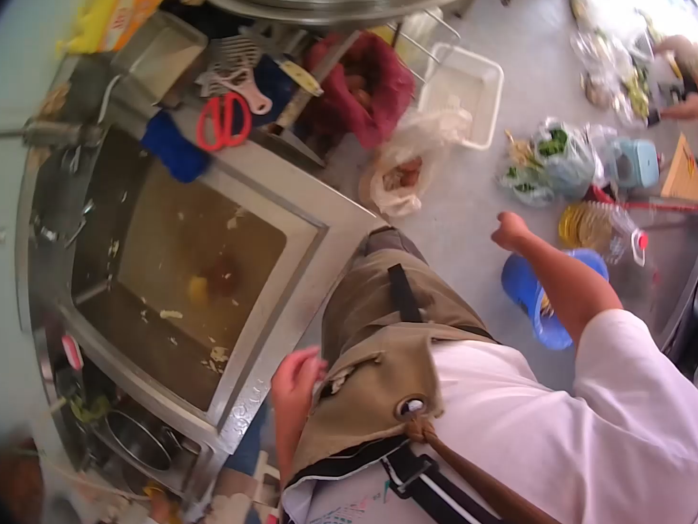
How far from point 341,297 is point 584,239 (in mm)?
1243

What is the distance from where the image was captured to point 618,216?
86.9cm

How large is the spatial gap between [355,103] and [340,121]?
0.652 feet

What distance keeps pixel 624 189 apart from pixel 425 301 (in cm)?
161.2

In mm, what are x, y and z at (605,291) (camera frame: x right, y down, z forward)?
(322, 40, 264)

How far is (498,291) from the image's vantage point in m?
1.310

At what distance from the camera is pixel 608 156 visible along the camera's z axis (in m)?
1.059

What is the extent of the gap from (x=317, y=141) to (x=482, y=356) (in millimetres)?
1089

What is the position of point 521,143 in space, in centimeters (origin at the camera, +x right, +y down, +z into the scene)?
(75.6, -52.8, 106.1)

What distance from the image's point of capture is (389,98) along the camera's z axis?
84.6 centimetres

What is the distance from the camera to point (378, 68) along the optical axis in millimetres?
837

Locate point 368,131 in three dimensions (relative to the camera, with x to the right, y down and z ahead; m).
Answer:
(0.059, -0.420, 0.882)

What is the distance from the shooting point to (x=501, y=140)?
1.166 metres

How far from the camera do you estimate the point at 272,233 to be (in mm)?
619

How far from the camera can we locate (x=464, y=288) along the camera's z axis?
1309mm

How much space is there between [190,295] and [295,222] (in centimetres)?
41.5

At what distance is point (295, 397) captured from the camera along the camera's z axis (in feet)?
1.168
